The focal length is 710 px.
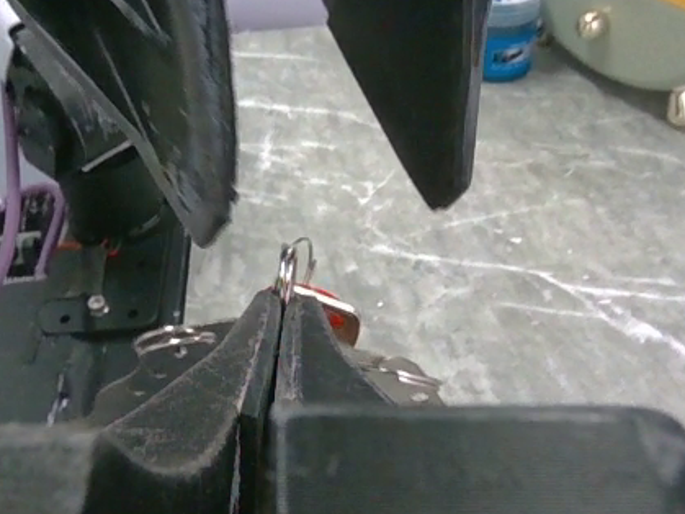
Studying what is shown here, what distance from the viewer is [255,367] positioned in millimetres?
100

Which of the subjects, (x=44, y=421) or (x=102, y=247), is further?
(x=102, y=247)

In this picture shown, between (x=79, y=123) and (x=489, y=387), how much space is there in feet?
0.848

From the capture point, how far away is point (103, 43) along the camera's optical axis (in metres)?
0.150

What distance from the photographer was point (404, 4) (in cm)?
17.4

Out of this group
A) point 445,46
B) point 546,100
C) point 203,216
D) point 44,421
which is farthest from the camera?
point 546,100

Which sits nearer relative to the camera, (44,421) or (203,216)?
(203,216)

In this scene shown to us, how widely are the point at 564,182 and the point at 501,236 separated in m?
0.075

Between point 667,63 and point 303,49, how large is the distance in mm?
307

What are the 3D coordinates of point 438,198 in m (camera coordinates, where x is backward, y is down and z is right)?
(-0.175, -0.014, 0.024)

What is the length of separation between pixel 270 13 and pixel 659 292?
44.2cm

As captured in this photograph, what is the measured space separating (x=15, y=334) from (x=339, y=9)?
0.313 m

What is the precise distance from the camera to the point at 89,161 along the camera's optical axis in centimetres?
39.0

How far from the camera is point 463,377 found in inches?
15.31

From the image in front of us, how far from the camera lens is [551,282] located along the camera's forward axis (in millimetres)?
434

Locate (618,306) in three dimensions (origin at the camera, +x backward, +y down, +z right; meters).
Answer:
(-0.420, 0.029, 0.160)

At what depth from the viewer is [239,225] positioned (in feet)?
1.576

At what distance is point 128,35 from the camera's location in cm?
14.3

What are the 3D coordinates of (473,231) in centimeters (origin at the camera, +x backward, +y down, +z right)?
(-46.7, -1.7, 8.5)

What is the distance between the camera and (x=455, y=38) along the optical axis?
16.4 centimetres

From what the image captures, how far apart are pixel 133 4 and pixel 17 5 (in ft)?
0.116

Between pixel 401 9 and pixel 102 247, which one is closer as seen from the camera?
pixel 401 9

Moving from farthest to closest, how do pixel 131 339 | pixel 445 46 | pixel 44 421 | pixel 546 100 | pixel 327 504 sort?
pixel 546 100
pixel 131 339
pixel 44 421
pixel 445 46
pixel 327 504
